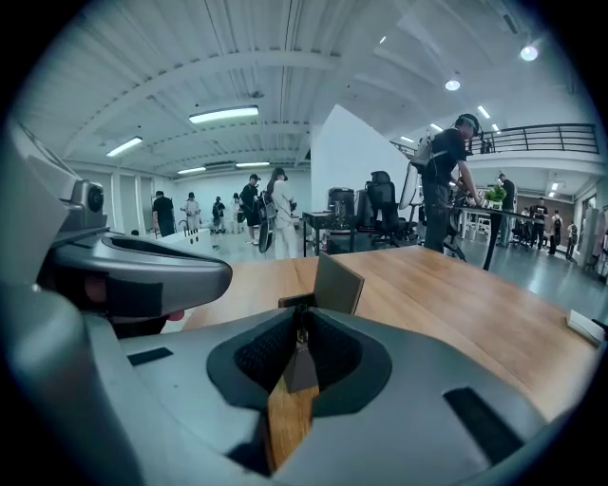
Depth of the point at (340, 112) from the viewer? In meters, please. -> 2.98m.
Between the point at (243, 120) and the point at (428, 309), which is nearer the lens? -> The point at (428, 309).
Measured from the camera, is the point at (428, 299) farther than the point at (226, 156)? True or false? -> False.
Compute the depth of the point at (206, 192) in camera coordinates. In meters, please. -> It's about 4.19m away.
How far from the camera would you say the point at (252, 152) is? In meters, please. -> About 3.93m from the camera.
